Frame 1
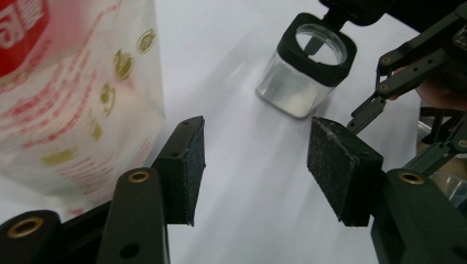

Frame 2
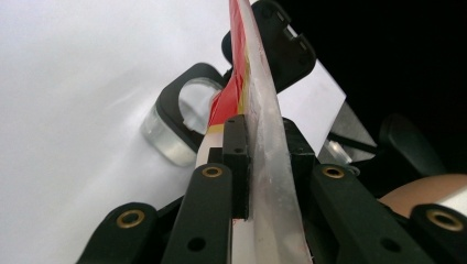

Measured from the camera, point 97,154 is 0.235 metres away.
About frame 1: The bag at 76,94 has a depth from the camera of 0.095 metres.
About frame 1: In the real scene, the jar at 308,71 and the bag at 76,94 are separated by 0.192 metres, point to point.
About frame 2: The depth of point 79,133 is 0.232 metres.
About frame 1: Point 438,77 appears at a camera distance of 0.193 metres.
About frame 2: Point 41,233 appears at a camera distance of 0.198 metres.
